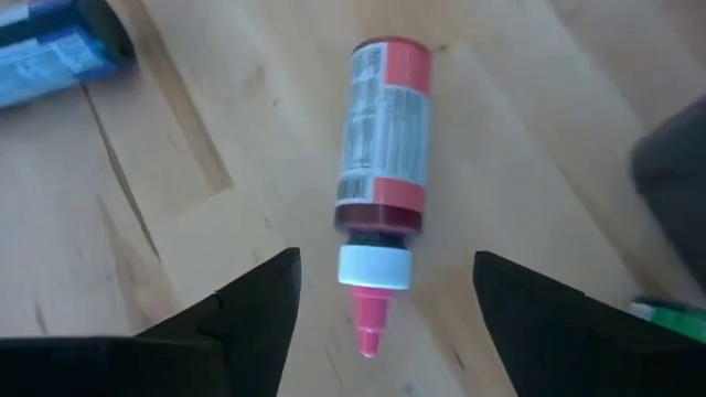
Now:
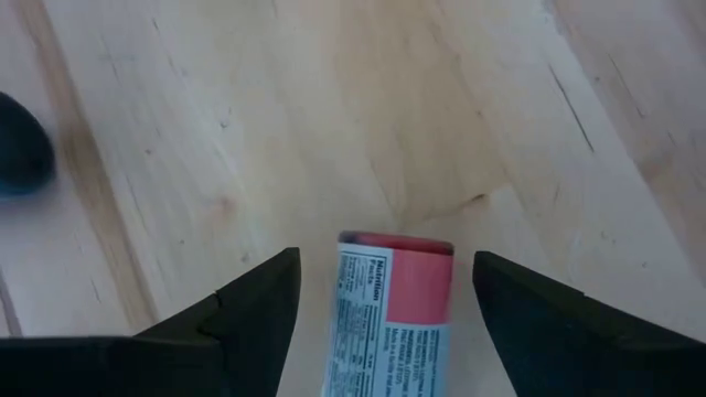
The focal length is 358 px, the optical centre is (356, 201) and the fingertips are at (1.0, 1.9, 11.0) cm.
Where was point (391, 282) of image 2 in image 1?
[384, 61]
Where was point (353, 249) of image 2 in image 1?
[359, 51]
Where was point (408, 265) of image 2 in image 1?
[396, 50]
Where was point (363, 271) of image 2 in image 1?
[365, 60]
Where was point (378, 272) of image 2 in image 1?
[375, 57]
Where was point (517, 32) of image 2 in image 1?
out of view
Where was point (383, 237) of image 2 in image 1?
[377, 39]
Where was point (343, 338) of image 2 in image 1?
[354, 103]
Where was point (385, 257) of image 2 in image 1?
[380, 47]
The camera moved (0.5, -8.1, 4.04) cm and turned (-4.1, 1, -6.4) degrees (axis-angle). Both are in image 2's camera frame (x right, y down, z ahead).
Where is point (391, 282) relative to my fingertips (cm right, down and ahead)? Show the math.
Match in image 1: (384, 61)
Lens distortion: small
With the camera's turn undone = (384, 61) rotated by (4.1, -1, 6.4) degrees = (396, 35)
Parallax in y = 35 − 282 = -247 px
Pixels from centre = 35 − 201 = -166 px
Depth = (focal length × move down − pixels from centre × move ahead) ÷ parallax = (358 × (-8.1) − (-166) × 4.04) ÷ (-247) = (-2899.8 − (-670.64)) ÷ (-247) = -2229.16 ÷ (-247) = 9.0 cm
Right of the camera = (x − centre x) × depth ÷ focal length = (391 − 356) × 9.0 ÷ 358 = 0.9 cm
Down from the camera = (y − centre y) × depth ÷ focal length = (282 − 201) × 9.0 ÷ 358 = 2.0 cm
From the fingertips = (right, down, depth) − fingertips = (0.9, 2.0, 9.0) − (1.0, 1.9, 11.0) = (-0.1, 0.1, -2.0) cm
Between the fingers? yes
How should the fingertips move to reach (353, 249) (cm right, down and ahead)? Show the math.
Match in image 1: (359, 51)
Lens distortion: small
With the camera's turn undone = (359, 51) rotated by (4.1, -1, 6.4) degrees = (371, 21)
Parallax in y = 21 − 249 = -228 px
Pixels from centre = 21 − 201 = -180 px
Depth = (focal length × move down − pixels from centre × move ahead) ÷ parallax = (358 × (-8.1) − (-180) × 4.04) ÷ (-228) = (-2899.8 − (-727.2)) ÷ (-228) = -2172.6 ÷ (-228) = 9.5 cm
Right of the camera = (x − centre x) × depth ÷ focal length = (353 − 356) × 9.5 ÷ 358 = -0.1 cm
Down from the camera = (y − centre y) × depth ÷ focal length = (249 − 201) × 9.5 ÷ 358 = 1.3 cm
From the fingertips = (right, down, depth) − fingertips = (-0.1, 1.3, 9.5) − (1.0, 1.9, 11.0) = (-1.1, -0.6, -1.5) cm
Between the fingers? maybe
